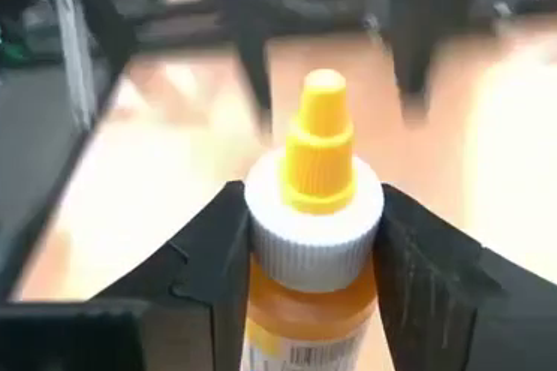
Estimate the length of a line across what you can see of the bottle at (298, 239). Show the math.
Real size ≈ 2.2 cm
Endpoints: (252, 238), (372, 241)
Size in the image = sqrt((372 - 252)^2 + (241 - 238)^2) = 120 px
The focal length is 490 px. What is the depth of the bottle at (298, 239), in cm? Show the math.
Depth = focal length * real size / size in the image = 490 * 2.2 / 120 = 9.0 cm
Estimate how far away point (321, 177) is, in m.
0.085
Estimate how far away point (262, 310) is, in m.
0.094
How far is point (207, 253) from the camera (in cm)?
7.4
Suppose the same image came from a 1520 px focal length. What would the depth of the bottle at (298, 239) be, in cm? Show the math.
Depth = focal length * real size / size in the image = 1520 * 2.2 / 120 = 27.9 cm
